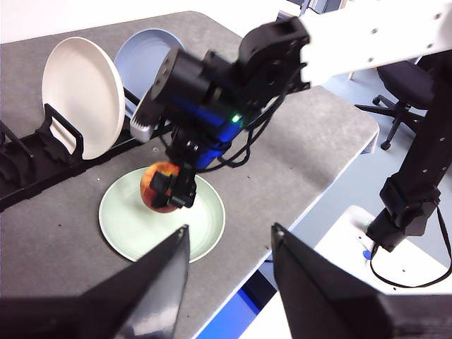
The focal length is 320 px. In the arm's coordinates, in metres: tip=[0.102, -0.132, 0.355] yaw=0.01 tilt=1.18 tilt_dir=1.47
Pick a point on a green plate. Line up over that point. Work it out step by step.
Green plate: at (128, 222)
Spot straight below the gripper: below the image
Error right in the image ≈ -0.087 m
Error up in the image ≈ 0.248 m
Image right, in the arm's axes = (cos(yaw), sin(yaw)) = (cos(0.01), sin(0.01)) = (1.000, 0.010)
Image up, in the arm's axes = (-sin(yaw), cos(yaw)) = (-0.010, 1.000)
Move = error right × image right + error up × image up = -0.087 × (1.000, 0.010) + 0.248 × (-0.010, 1.000) = (-0.089, 0.247) m
Goal = tip + move = (0.102, -0.132) + (-0.089, 0.247) = (0.013, 0.115) m
Length of the move = √((-0.089)² + 0.247²) = 0.263 m
Lined up before moving (within 0.02 m)? 0.263 ≥ 0.02, so no
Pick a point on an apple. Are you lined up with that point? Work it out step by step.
Apple: at (147, 186)
Spot straight below the gripper: below the image
Error right in the image ≈ -0.062 m
Error up in the image ≈ 0.255 m
Image right, in the arm's axes = (cos(yaw), sin(yaw)) = (cos(0.01), sin(0.01)) = (1.000, 0.010)
Image up, in the arm's axes = (-sin(yaw), cos(yaw)) = (-0.010, 1.000)
Move = error right × image right + error up × image up = -0.062 × (1.000, 0.010) + 0.255 × (-0.010, 1.000) = (-0.065, 0.254) m
Goal = tip + move = (0.102, -0.132) + (-0.065, 0.254) = (0.037, 0.122) m
Length of the move = √((-0.065)² + 0.254²) = 0.262 m
Lined up (within 0.02 m)? 0.262 ≥ 0.02, so no
